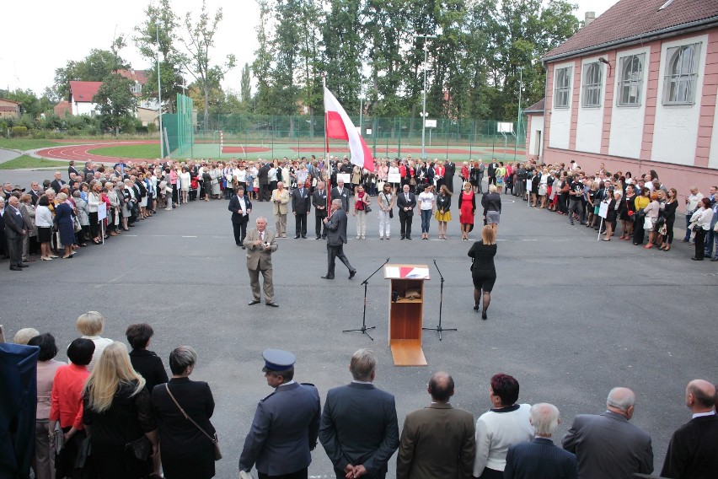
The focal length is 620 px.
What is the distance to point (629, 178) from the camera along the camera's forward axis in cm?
2298

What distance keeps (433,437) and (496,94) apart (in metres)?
71.3

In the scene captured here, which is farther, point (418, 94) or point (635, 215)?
point (418, 94)

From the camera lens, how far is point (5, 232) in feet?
49.1

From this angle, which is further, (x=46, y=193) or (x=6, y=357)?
(x=46, y=193)

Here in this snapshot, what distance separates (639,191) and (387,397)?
18.5 meters

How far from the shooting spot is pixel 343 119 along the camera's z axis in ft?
50.0

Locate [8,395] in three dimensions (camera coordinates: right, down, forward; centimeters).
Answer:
(-242, 108, 429)

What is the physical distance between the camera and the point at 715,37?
23.1 metres

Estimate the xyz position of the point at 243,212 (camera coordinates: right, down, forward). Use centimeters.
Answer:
(-328, -76, 1773)

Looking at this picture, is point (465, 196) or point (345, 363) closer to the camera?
point (345, 363)

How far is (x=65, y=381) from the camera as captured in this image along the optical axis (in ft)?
17.4

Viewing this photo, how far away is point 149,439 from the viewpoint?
197 inches

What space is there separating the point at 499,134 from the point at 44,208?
133 feet

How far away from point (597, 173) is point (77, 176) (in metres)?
19.5

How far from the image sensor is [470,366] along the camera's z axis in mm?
9406

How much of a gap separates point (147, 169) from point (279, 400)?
2245cm

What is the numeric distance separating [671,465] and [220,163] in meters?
26.7

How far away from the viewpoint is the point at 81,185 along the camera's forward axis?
18.1 metres

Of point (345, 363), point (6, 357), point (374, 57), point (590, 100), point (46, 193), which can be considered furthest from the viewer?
point (374, 57)

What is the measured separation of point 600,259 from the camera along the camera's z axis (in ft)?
56.2

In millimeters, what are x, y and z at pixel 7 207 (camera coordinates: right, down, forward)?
(-8196, -736, 14484)

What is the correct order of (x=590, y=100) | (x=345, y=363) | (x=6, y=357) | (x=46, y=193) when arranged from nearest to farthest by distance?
(x=6, y=357)
(x=345, y=363)
(x=46, y=193)
(x=590, y=100)
